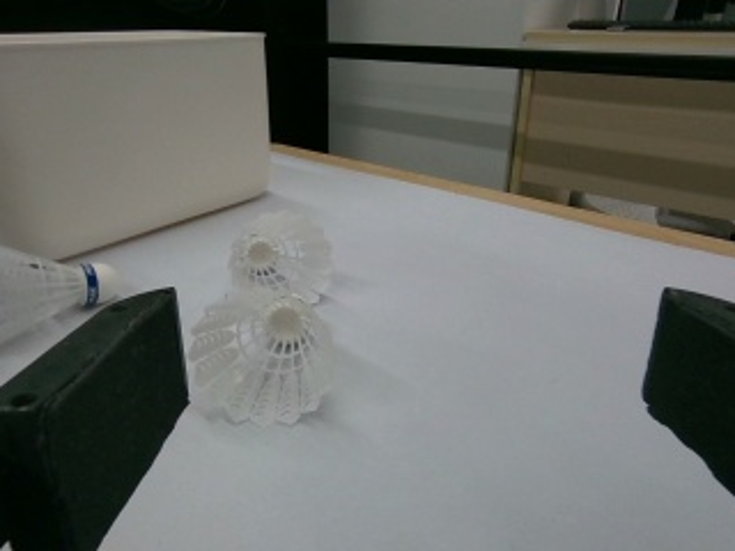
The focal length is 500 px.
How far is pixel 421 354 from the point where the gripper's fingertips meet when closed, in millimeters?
160

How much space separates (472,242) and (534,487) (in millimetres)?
234

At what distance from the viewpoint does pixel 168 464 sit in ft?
0.659

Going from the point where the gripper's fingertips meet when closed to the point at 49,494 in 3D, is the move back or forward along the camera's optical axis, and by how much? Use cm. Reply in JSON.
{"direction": "back", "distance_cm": 5.3}

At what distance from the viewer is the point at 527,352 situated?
26.7cm

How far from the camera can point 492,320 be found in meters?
0.295

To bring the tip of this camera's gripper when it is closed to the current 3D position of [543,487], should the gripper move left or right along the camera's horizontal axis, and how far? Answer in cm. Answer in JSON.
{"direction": "right", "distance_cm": 5.8}

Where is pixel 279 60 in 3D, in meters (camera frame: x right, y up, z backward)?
(-0.285, 0.694, -1.610)

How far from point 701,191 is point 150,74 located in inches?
53.53

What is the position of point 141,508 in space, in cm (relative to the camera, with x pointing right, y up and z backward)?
(-8.3, -8.6, -18.3)

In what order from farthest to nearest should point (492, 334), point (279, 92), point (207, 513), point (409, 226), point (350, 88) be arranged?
point (350, 88) > point (279, 92) > point (409, 226) > point (492, 334) > point (207, 513)

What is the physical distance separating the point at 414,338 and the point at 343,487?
10.6 centimetres

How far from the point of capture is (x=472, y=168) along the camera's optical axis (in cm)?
161.9

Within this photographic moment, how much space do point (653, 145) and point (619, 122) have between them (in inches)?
4.20

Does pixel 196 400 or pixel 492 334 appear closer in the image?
pixel 196 400

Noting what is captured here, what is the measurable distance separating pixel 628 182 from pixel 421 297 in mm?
1281

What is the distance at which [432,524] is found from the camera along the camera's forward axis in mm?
177

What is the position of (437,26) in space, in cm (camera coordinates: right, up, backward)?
(20.9, 74.3, -148.0)

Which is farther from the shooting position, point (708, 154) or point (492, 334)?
point (708, 154)

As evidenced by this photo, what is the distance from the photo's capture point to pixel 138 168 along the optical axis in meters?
0.379

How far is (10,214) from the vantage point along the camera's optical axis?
1.093 feet

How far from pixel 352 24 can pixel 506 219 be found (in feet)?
4.825

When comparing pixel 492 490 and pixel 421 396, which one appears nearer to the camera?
pixel 492 490

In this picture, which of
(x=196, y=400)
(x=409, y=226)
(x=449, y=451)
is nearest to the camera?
(x=449, y=451)

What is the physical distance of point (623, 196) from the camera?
1389mm

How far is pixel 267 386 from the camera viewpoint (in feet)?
0.796

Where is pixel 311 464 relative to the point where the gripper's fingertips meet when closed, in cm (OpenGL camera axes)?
(-3.2, -7.0, -8.9)
